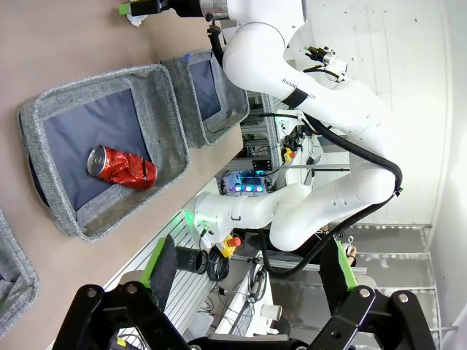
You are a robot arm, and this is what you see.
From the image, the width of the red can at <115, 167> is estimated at 57 millimetres.
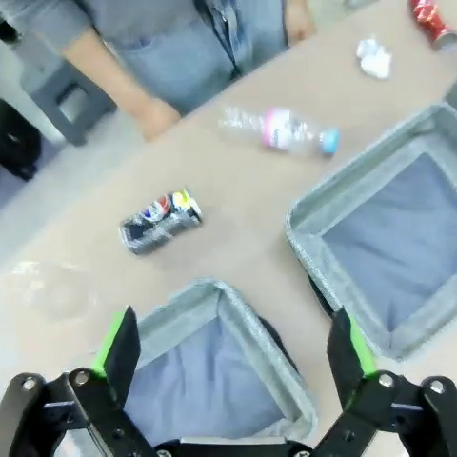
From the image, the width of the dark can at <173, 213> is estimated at 59 millimetres.
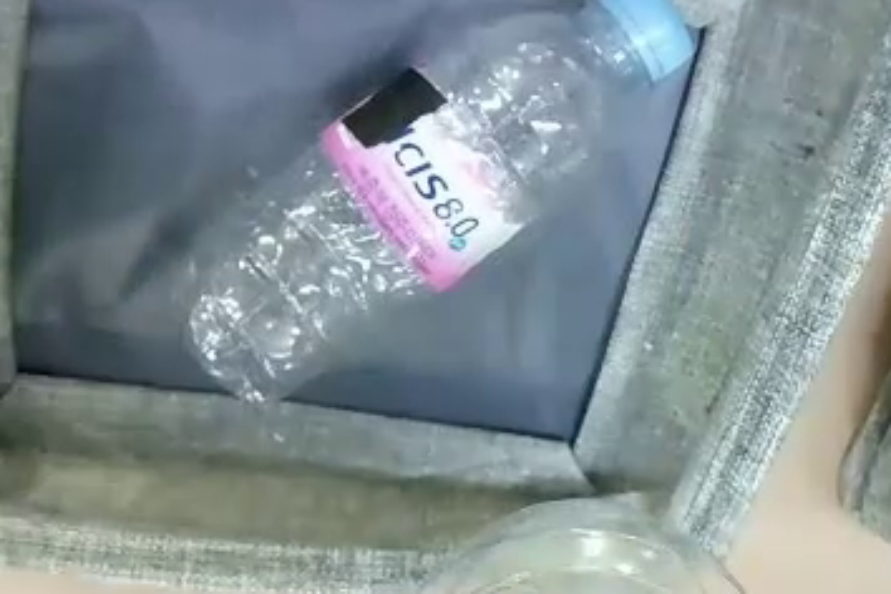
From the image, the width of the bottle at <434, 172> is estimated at 62 millimetres.
